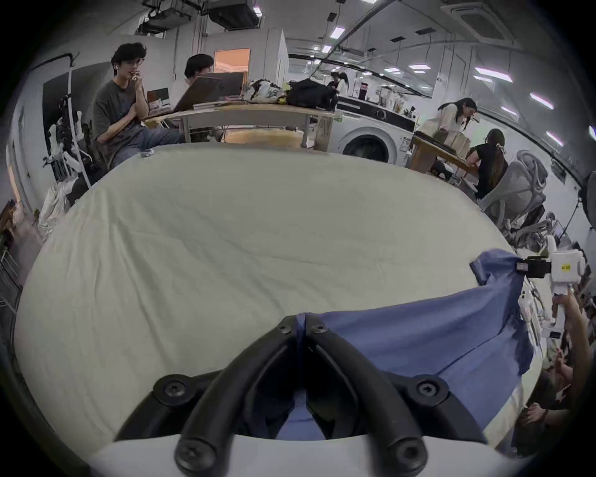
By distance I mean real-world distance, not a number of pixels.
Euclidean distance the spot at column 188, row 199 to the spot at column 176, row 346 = 303 millimeters.
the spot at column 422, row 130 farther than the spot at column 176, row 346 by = 1290 millimeters.
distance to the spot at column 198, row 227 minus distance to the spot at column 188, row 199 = -53 millimeters.
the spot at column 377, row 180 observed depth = 565 millimeters.
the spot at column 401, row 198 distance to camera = 496 millimeters.
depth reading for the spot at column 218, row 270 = 234 millimeters.
